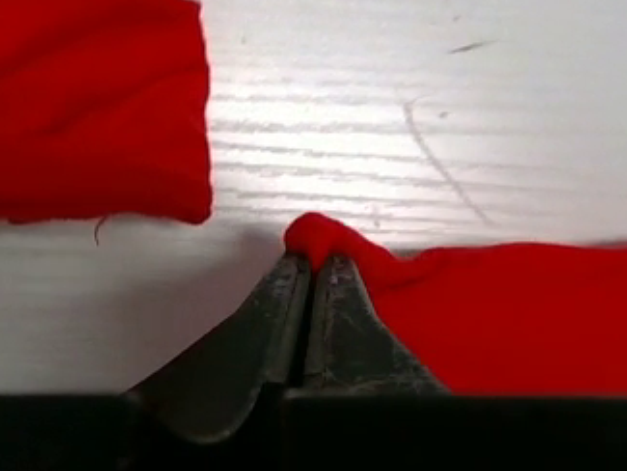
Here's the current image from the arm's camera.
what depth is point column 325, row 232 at 18.5 centimeters from the camera.
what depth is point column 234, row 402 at 7.9 centimeters from the camera.
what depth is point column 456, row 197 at 19.9 centimeters from the camera.
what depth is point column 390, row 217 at 19.5 centimeters from the camera.
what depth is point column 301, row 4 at 18.9 centimeters from the camera.
